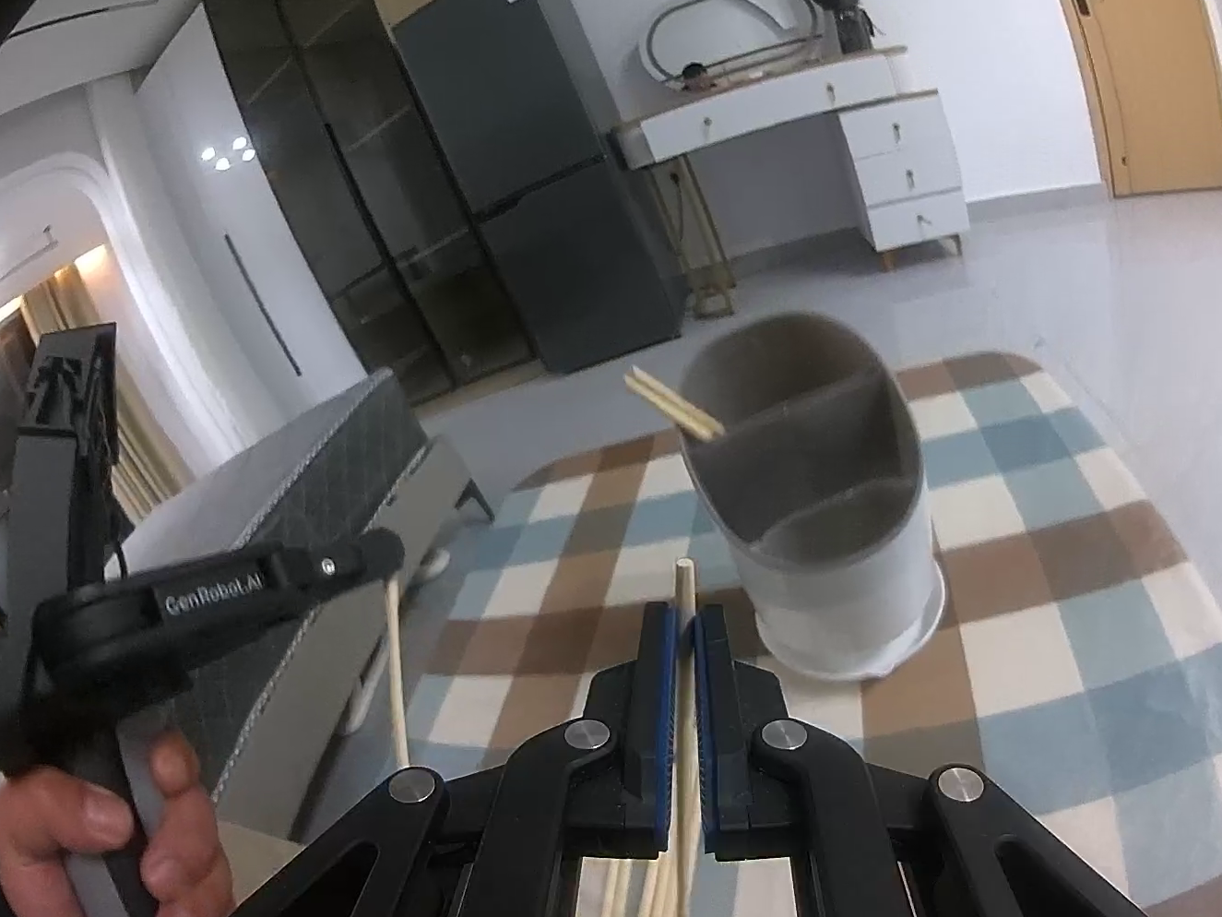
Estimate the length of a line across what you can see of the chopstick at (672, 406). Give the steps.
Real span ≈ 5.5 cm
Edges: (626, 375), (717, 436)
Span in the image = √((717 − 626)² + (436 − 375)²) = 110 px
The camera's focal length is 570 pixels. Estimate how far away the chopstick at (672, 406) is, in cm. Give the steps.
Distance = focal length × real span ÷ span in the image = 570 × 5.5 ÷ 110 = 28.5 cm
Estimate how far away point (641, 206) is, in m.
1.74
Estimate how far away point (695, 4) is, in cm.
152.2
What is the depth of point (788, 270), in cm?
204.6
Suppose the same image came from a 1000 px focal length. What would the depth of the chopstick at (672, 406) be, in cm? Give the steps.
Distance = focal length × real span ÷ span in the image = 1000 × 5.5 ÷ 110 = 50.0 cm
